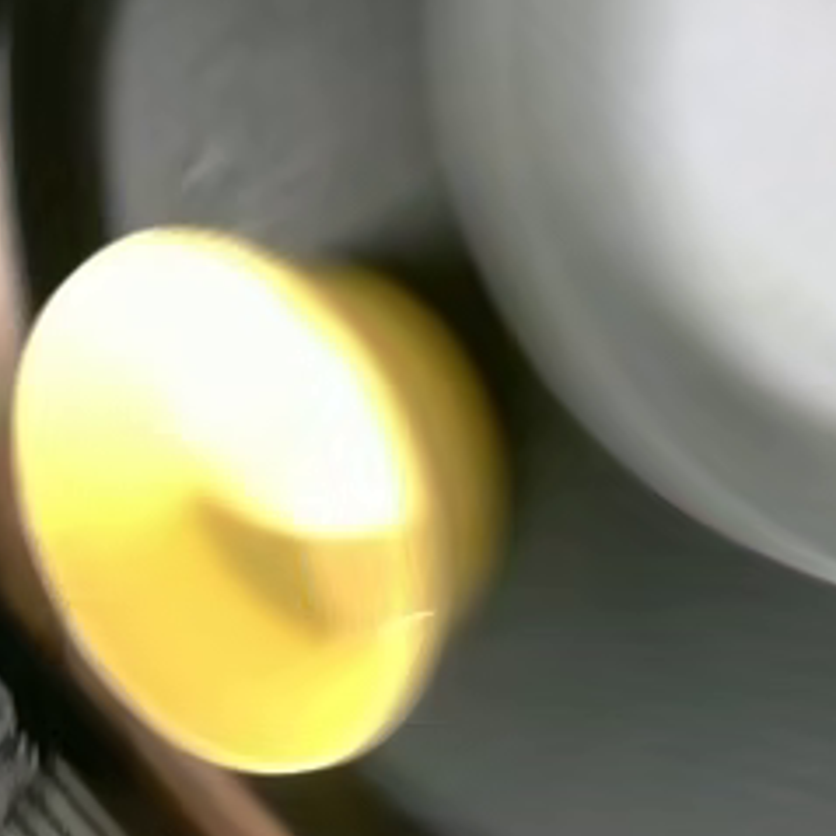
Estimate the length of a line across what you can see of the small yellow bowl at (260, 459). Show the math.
Physical size: about 12.0 cm
Edges: (14, 443), (483, 572)
Apparent size = sqrt((483 - 14)^2 + (572 - 443)^2) = 486 px
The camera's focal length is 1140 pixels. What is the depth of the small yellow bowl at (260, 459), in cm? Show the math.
Distance from the camera = focal length * physical size / apparent size = 1140 * 12.0 / 486 = 28.1 cm
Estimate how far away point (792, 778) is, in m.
0.231
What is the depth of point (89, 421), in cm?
29.0
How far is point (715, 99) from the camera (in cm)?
19.5
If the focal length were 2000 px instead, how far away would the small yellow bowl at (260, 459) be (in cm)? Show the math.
Distance from the camera = focal length * physical size / apparent size = 2000 * 12.0 / 486 = 49.4 cm
